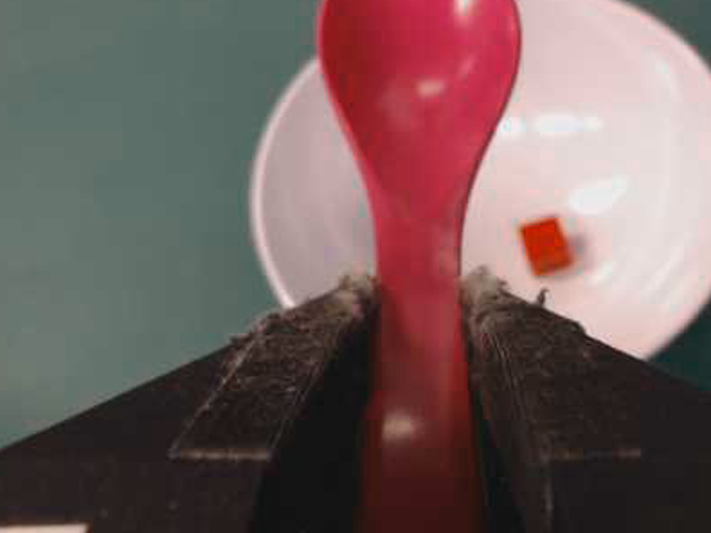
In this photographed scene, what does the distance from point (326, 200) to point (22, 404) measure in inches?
5.33

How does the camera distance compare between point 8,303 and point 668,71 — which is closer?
point 668,71

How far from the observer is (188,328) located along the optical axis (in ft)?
1.448

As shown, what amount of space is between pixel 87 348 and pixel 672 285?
216 mm

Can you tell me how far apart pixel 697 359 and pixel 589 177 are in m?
0.076

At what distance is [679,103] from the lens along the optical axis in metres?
0.379

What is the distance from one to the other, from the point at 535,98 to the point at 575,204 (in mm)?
42

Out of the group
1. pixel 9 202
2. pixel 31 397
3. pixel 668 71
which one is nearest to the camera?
pixel 668 71

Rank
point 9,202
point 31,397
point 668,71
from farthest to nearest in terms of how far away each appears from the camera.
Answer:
point 9,202
point 31,397
point 668,71

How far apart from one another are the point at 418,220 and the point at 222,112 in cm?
33.6

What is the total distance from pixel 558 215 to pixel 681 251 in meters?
0.063

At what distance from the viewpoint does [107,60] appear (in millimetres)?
516

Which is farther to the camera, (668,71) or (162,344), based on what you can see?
(162,344)

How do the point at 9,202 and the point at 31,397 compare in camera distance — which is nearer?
the point at 31,397

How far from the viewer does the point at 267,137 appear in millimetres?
400

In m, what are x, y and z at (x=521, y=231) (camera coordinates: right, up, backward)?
(0.059, 0.012, -0.413)

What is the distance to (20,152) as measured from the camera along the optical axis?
0.498 metres

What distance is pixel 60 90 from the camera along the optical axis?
0.512 m

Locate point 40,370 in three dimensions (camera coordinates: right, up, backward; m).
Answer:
(-0.117, -0.038, -0.443)

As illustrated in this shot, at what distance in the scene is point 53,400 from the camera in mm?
436

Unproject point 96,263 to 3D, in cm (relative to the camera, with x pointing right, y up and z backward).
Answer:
(-10.1, 0.1, -46.3)

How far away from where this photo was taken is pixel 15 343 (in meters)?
0.451

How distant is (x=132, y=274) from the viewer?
1.501 ft
